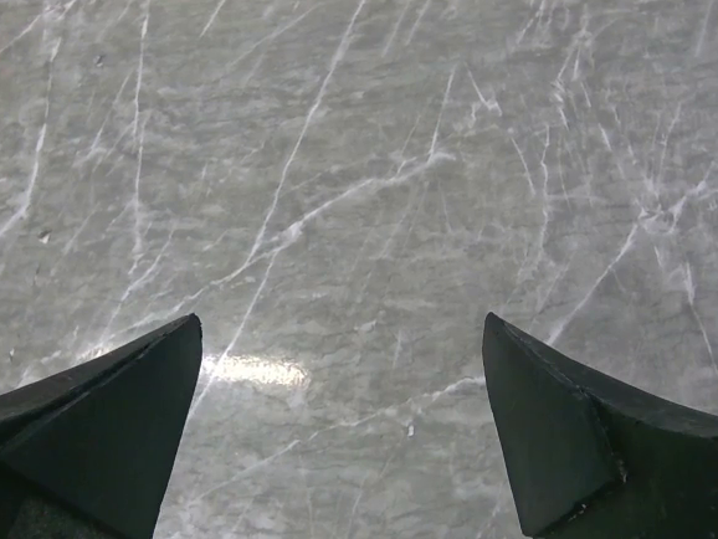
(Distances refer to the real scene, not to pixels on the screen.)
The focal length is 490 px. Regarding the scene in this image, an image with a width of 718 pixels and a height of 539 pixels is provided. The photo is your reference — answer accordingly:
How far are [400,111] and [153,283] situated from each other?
0.264 meters

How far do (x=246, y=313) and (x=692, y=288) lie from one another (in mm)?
343

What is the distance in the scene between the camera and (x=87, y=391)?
0.090 metres

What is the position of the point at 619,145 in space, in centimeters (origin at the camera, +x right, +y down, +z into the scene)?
(21.8, -10.3, 40.7)

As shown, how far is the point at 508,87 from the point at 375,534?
14.99 inches

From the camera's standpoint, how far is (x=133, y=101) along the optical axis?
0.479 m

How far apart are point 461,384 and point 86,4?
55.8 cm

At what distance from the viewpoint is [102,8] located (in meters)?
0.525

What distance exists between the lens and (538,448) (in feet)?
0.341

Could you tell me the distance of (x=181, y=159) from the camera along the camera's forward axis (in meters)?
0.451

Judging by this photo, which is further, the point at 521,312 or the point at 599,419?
the point at 521,312

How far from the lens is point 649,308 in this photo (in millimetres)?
363

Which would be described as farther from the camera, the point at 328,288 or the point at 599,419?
the point at 328,288

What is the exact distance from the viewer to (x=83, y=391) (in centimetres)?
8.9

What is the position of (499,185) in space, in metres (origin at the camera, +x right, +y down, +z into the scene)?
(0.117, -0.070, 0.408)

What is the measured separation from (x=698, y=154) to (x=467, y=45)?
0.219 m

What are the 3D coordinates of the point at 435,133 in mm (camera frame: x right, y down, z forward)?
(67, -120, 430)

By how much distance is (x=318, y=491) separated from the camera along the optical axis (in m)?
0.347

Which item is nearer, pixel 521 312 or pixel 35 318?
pixel 521 312

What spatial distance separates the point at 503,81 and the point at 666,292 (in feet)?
0.738

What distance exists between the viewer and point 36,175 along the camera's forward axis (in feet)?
1.520

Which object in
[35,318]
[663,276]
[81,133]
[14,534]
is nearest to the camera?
[14,534]

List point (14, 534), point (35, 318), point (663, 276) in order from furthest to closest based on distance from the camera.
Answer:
point (35, 318) → point (663, 276) → point (14, 534)
